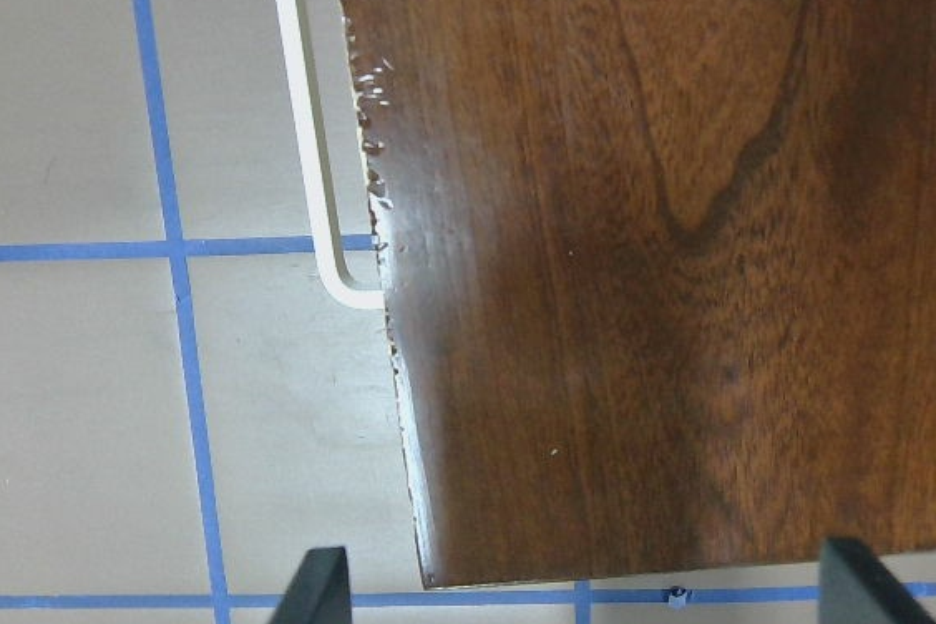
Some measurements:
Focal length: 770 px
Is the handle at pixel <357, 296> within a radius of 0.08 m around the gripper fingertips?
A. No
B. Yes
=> A.
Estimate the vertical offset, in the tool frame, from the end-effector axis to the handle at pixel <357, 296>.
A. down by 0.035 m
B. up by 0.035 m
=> B.
